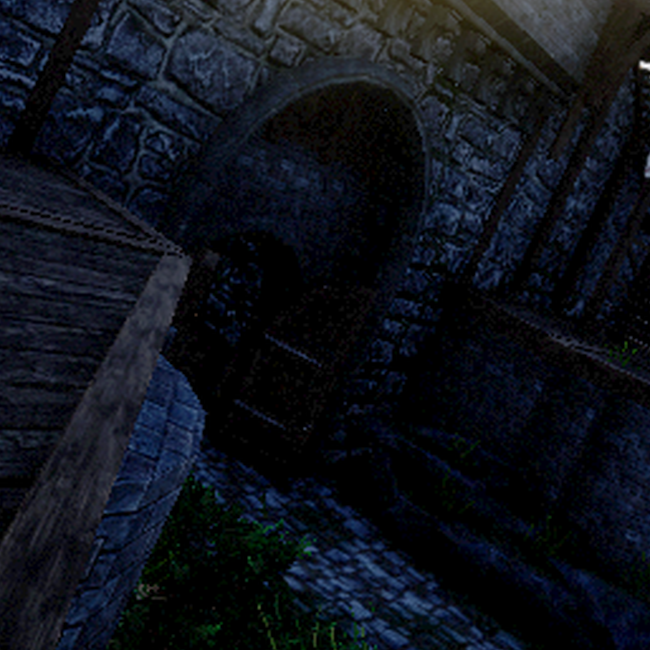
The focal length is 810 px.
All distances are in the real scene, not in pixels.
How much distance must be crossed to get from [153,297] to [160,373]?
1.72 ft

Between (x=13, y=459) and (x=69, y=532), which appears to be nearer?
(x=69, y=532)

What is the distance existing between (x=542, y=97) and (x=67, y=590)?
45.6 feet

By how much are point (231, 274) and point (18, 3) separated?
9.22m

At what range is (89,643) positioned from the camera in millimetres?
4386

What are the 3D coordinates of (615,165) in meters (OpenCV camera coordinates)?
(6.87, -3.80, 18.58)

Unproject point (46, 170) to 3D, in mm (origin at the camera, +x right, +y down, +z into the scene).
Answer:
(-2701, -1530, 7784)

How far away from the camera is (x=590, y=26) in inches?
553

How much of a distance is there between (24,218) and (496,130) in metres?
10.5

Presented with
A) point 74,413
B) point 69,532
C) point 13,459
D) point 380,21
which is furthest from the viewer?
point 380,21

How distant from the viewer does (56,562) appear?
254cm

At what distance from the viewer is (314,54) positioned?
10257mm

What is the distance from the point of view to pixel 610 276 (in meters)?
16.3

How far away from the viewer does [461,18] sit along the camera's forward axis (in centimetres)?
1145

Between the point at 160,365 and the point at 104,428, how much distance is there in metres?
1.93

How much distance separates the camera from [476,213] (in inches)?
598

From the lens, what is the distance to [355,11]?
10119mm

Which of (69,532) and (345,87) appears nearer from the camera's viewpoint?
(69,532)

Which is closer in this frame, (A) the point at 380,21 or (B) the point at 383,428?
(A) the point at 380,21

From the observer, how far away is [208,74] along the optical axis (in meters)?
9.23

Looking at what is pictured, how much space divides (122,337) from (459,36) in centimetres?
962

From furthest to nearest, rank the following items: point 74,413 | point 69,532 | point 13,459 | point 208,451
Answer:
point 208,451 > point 74,413 > point 13,459 > point 69,532

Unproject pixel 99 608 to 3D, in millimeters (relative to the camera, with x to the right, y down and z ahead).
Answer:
(-1060, 1277, 4249)
